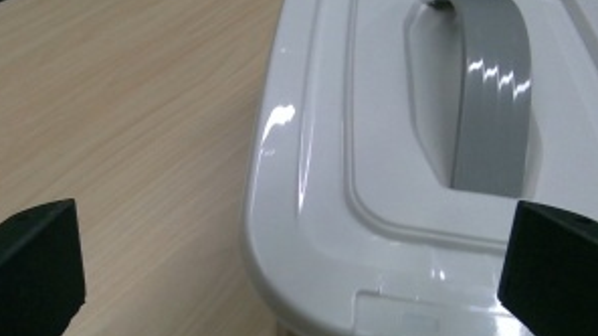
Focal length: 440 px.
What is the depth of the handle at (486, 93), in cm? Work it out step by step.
Actual size ≈ 2.9 cm
Opposite edges: (458, 95), (529, 90)
Apparent size = √((529 - 458)² + (95 - 90)²) = 71 px
Distance from the camera = focal length · actual size / apparent size = 440 · 2.9 / 71 = 18.0 cm
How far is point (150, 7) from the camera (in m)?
0.447
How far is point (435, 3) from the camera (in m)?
0.219
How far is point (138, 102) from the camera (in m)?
0.365
